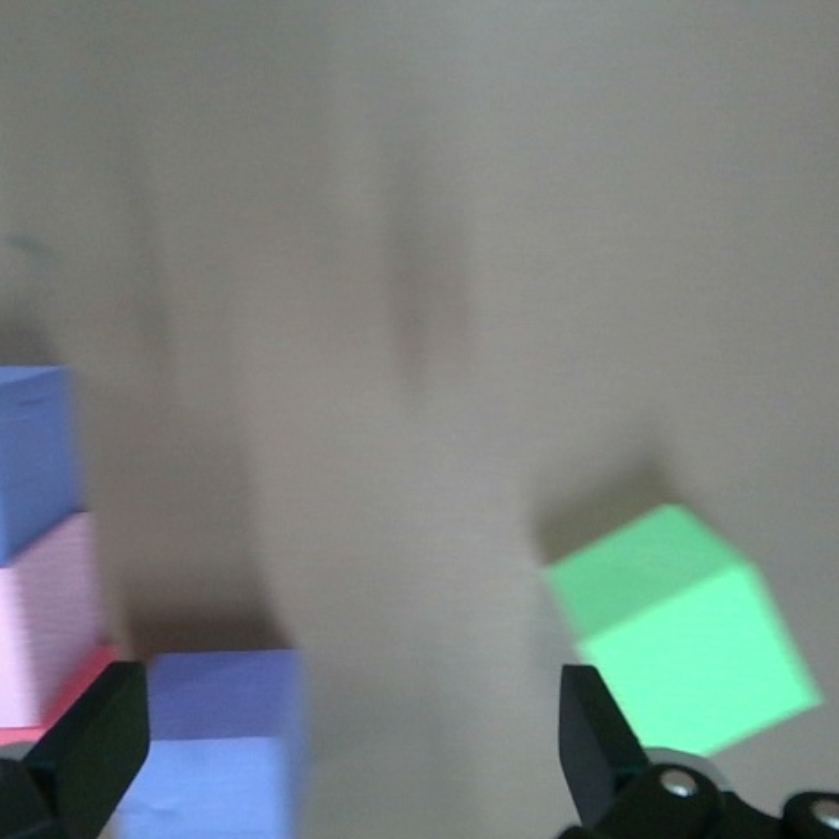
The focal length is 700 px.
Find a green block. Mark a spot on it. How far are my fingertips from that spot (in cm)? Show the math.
Where the fingertips would meet: pixel (353, 705), depth ≈ 16.4 cm
Green block: pixel (670, 612), depth ≈ 22.5 cm
Forward = object depth - fingertip depth = 22.5 - 16.4 = 6.1 cm
Right of the fingertips ≈ 9.9 cm
Down from the fingertips ≈ -0.7 cm
Distance = √(forward² + right² + down²) = √(6.1² + 9.9² + (-0.7)²) = 11.6 cm
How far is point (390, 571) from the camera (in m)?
0.29
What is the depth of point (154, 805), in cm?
24.2
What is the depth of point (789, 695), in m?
0.23
